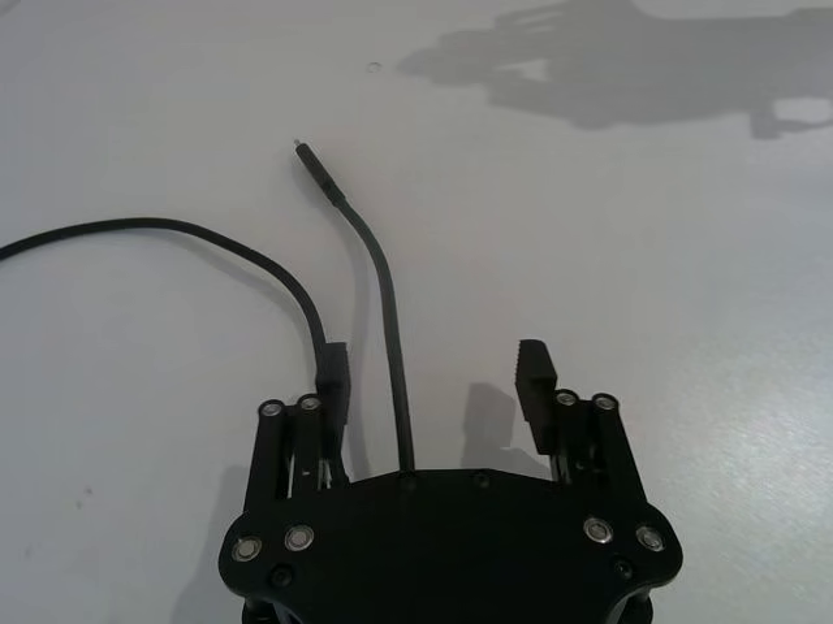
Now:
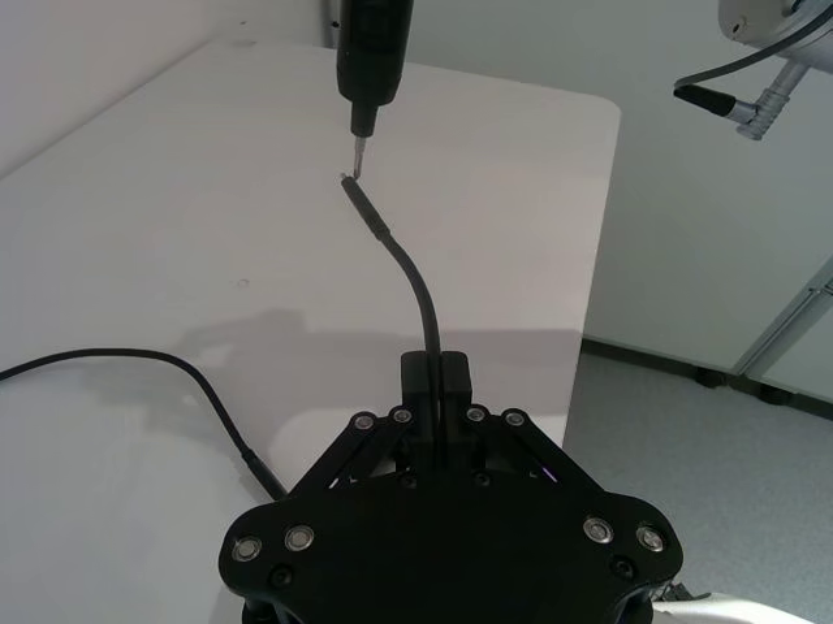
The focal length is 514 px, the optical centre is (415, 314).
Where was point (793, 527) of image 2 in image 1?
out of view
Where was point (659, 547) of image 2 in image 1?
on the gripper
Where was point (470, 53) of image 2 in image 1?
out of view
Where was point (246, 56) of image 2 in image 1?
out of view
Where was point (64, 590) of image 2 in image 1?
[198, 439]
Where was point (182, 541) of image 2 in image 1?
hidden
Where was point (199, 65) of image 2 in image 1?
out of view
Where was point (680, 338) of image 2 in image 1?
out of view
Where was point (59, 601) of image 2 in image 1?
[194, 451]
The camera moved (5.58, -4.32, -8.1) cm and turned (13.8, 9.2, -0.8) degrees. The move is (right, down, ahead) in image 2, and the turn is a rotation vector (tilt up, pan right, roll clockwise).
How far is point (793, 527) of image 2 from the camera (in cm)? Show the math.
Match in image 1: out of view, so can't triangulate
Estimated depth ≈ 98.4 cm
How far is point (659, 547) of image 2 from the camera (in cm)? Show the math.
Match in image 1: it moves with the camera, so can't triangulate
Estimated depth ≈ 9.8 cm
